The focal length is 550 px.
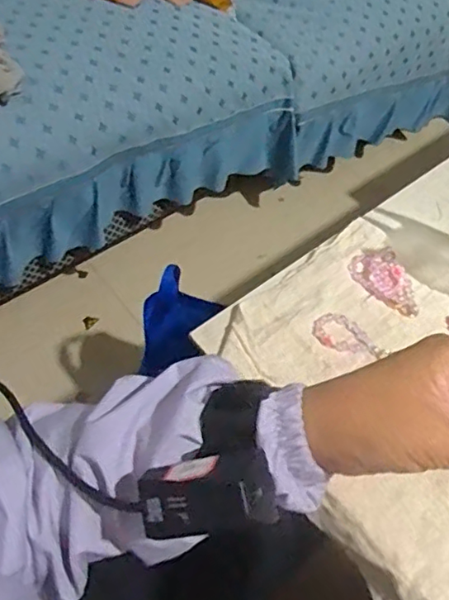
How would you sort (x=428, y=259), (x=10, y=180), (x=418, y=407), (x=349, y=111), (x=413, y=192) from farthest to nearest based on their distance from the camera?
1. (x=349, y=111)
2. (x=10, y=180)
3. (x=413, y=192)
4. (x=428, y=259)
5. (x=418, y=407)

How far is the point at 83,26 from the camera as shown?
1.062 meters

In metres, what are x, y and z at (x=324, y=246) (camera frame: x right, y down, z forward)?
(0.127, -0.069, 0.692)

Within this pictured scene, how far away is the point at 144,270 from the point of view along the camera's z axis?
53.07 inches

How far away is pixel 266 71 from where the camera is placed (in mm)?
1158

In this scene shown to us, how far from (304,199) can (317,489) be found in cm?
127.6

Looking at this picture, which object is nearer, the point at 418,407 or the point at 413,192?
the point at 418,407

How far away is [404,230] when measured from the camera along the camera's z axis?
0.728 metres

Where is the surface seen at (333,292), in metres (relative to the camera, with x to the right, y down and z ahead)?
(0.130, -0.011, 0.656)

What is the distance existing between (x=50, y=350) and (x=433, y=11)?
1281 mm

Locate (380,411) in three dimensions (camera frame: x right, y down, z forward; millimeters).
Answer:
(77, 53, 281)

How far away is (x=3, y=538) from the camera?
0.326 metres

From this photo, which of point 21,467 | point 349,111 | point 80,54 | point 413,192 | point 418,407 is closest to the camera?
point 418,407

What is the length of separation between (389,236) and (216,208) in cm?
78.9

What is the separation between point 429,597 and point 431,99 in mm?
1444

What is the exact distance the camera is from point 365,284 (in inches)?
26.28

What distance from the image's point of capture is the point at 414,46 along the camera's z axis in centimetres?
132.9

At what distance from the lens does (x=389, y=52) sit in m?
1.277

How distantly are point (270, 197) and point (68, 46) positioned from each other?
0.673 m

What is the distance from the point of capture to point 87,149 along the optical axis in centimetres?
97.6

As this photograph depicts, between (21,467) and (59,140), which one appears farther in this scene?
(59,140)

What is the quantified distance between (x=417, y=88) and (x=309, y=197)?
43.3cm

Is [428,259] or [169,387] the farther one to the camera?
[428,259]
